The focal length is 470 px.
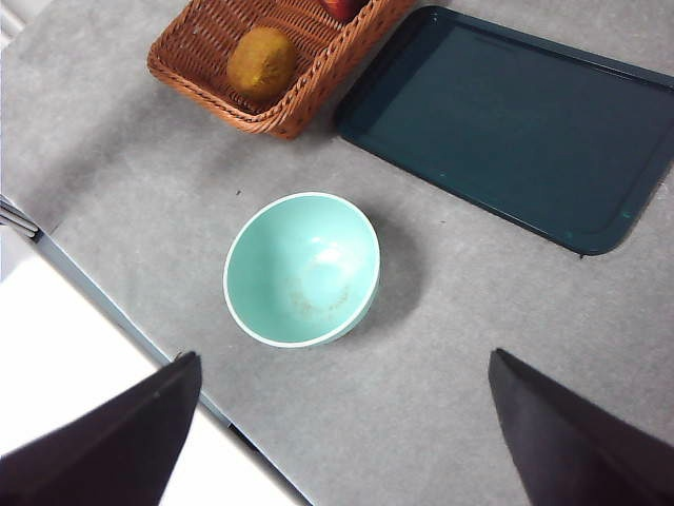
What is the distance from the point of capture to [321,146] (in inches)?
17.71

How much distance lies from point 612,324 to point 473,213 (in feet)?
0.412

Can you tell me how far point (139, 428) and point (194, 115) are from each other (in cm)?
47.4

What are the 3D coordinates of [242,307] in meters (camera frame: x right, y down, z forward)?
(-0.074, 0.040, 0.344)

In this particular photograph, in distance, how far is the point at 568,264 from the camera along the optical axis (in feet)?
1.133

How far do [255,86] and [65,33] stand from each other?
14.36 inches

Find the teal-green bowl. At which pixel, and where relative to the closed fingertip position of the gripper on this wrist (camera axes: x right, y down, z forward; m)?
(302,269), offset (-0.037, -0.015, 0.275)

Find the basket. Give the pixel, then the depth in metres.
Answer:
(284, 116), 0.400 metres

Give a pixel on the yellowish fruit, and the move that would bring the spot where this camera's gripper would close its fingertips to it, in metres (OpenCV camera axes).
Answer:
(262,63), offset (-0.081, -0.210, 0.336)

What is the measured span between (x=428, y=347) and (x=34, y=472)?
30.2cm

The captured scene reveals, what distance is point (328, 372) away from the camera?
36.6cm

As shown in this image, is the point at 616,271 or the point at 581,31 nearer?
the point at 616,271

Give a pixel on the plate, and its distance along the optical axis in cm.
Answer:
(511,120), 40.0 cm

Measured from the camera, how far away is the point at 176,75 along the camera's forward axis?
0.449 metres

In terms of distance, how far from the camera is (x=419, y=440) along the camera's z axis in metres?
0.329

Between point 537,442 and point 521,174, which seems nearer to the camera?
point 537,442

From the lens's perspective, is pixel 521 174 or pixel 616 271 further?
pixel 521 174

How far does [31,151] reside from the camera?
566 millimetres

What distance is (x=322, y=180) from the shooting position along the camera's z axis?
1.427 feet

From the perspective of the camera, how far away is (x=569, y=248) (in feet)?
1.137

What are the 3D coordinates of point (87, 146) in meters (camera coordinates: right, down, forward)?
(-0.292, -0.120, 0.541)
